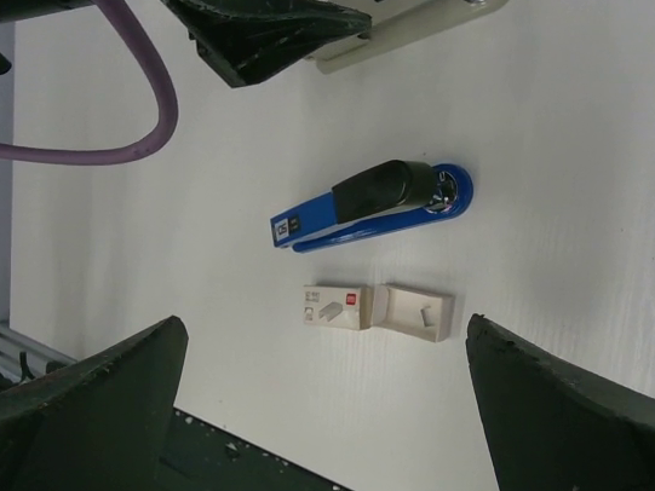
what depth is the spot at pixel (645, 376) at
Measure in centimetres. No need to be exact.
about 25 cm
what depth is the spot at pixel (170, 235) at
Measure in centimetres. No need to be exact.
about 50 cm
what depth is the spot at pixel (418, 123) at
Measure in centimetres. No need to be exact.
about 33 cm
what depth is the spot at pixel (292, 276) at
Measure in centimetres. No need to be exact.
about 40 cm
